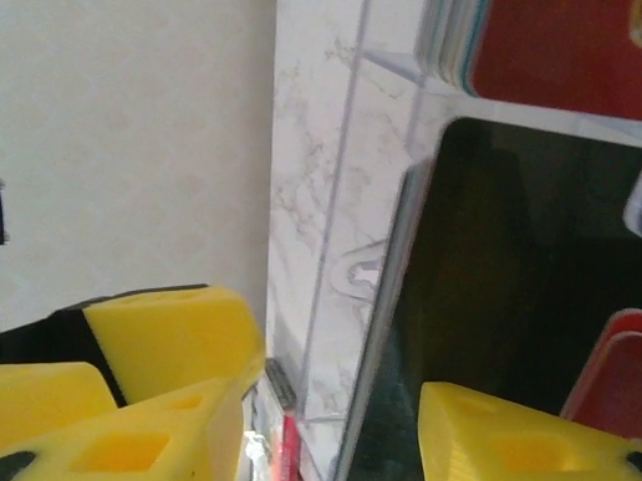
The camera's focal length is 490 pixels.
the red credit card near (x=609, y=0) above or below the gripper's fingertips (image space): Above.
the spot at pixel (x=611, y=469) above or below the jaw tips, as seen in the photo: Below.
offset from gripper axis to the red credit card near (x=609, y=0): Right 3.1 cm, up 7.1 cm.
